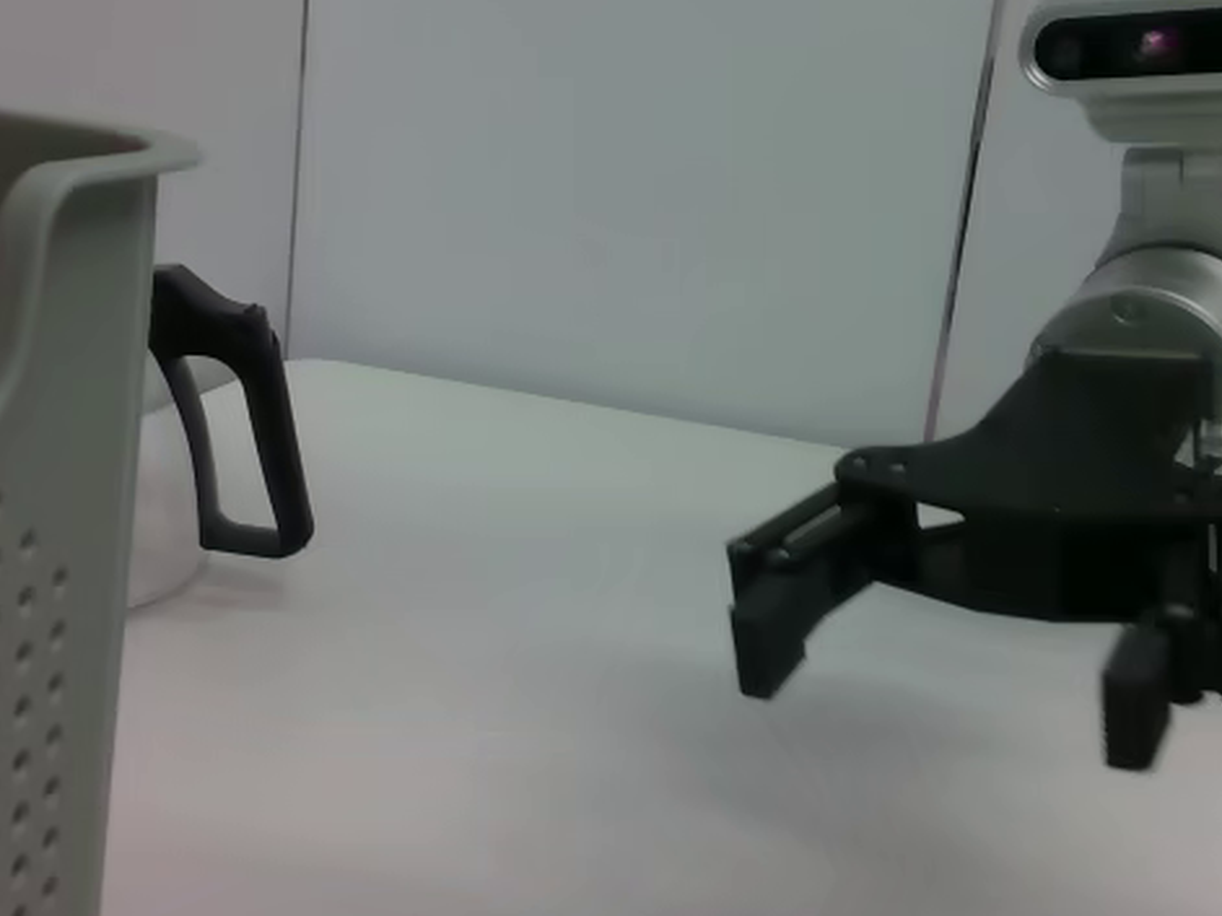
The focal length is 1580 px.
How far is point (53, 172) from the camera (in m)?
0.251
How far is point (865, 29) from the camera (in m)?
0.843
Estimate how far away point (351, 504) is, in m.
0.700
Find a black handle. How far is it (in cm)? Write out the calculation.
Pixel: (195, 323)
Endpoints: (196, 276), (269, 557)
Apparent span = sqrt((269 - 196)^2 + (557 - 276)^2) = 290 px
Actual span ≈ 10.6 cm
Depth = focal length * actual span / apparent span = 1580 * 10.6 / 290 = 57.8 cm
